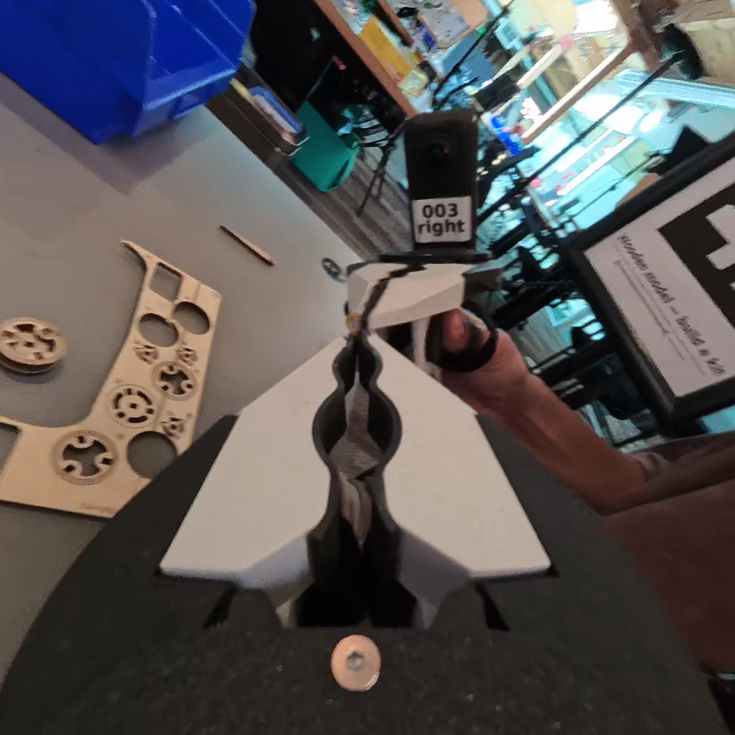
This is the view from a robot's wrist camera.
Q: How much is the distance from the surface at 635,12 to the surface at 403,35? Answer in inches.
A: About 187.7 inches.
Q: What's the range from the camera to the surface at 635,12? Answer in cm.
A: About 505.6 centimeters.
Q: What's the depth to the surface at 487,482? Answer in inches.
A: About 3.1 inches.
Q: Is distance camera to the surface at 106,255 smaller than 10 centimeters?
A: No.
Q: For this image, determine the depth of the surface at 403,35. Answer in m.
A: About 2.260 meters.
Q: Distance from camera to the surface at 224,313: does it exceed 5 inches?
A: Yes.
